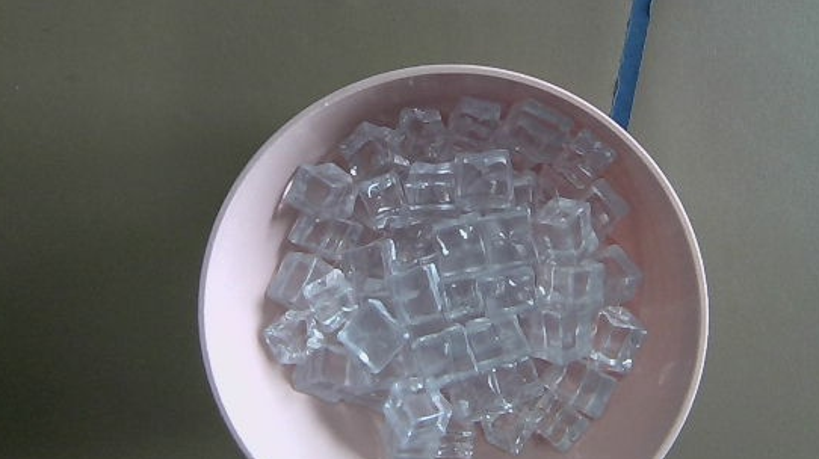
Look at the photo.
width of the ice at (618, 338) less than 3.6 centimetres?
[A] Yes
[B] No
A
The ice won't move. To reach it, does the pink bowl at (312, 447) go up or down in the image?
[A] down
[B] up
B
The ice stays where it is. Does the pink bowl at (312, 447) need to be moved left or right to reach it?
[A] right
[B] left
A
